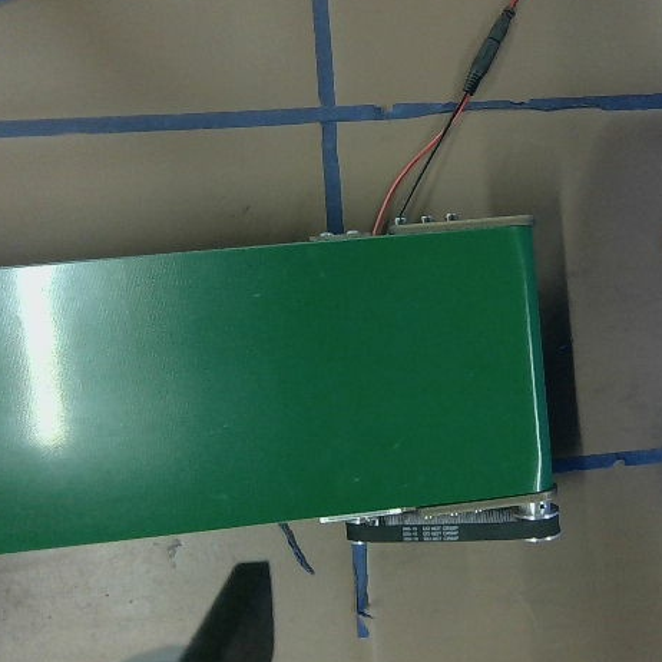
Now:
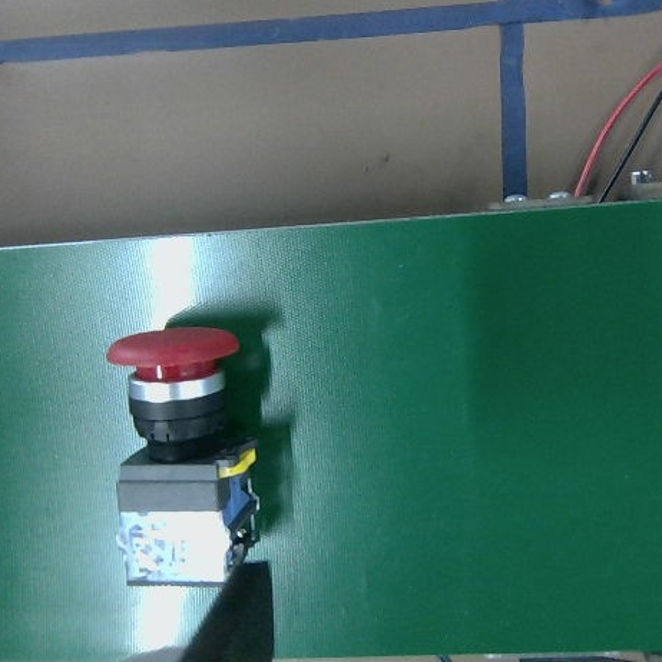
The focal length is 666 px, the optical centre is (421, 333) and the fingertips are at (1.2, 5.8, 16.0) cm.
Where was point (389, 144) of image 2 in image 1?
[249, 198]
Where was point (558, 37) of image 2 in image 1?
[358, 131]
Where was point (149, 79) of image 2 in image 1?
[70, 153]
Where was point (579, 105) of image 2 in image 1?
[374, 174]
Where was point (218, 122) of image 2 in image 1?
[124, 183]
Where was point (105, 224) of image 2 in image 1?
[36, 253]
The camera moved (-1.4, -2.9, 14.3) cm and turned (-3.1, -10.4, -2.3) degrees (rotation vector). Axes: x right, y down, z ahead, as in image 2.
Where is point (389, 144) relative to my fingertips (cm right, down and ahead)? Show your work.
In image 1: (249, 198)
Lens distortion: small, but the point shifts too little to triangulate reliably
Depth by eye ~ 28.9 cm
Right of the camera = (x - centre x) * depth / focal length = (389 - 421) * 28.9 / 666 = -1.4 cm
Down from the camera = (y - centre y) * depth / focal length = (144 - 333) * 28.9 / 666 = -8.2 cm
From the fingertips = (right, down, depth) - fingertips = (-1.4, -8.2, 28.9) - (1.2, 5.8, 16.0) = (-2.6, -14.0, 12.9) cm
If I closed now, would that point be between the fingertips? no
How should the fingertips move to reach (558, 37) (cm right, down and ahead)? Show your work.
In image 1: (358, 131)
Lens distortion: small
Corrected for the turn = (358, 131) rotated by (3.1, 10.4, 2.3) degrees = (488, 91)
Disparity in x = 488 - 558 = -70 px
Pixels from centre = 488 - 421 = 67 px
Depth = (focal length * move right - pixels from centre * move ahead) / disparity = (666 * (-1.4) - 67 * 14.3) / (-70) = (-932.4 - 958.1) / (-70) = -1890.5 / (-70) = 27.0 cm
Right of the camera = (x - centre x) * depth / focal length = (558 - 421) * 27.0 / 666 = 5.6 cm
Down from the camera = (y - centre y) * depth / focal length = (37 - 333) * 27.0 / 666 = -12.0 cm
From the fingertips = (right, down, depth) - fingertips = (5.6, -12.0, 27.0) - (1.2, 5.8, 16.0) = (4.4, -17.8, 11.0) cm
If I closed now, would that point be between the fingertips? no
